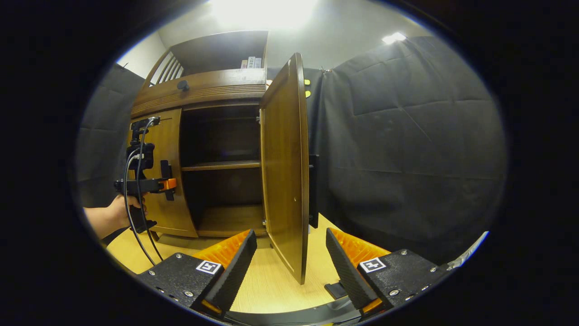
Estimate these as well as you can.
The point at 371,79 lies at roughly 66.3 cm from the camera.
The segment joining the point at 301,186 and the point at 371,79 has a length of 95.1 cm.
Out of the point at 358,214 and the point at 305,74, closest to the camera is the point at 358,214.
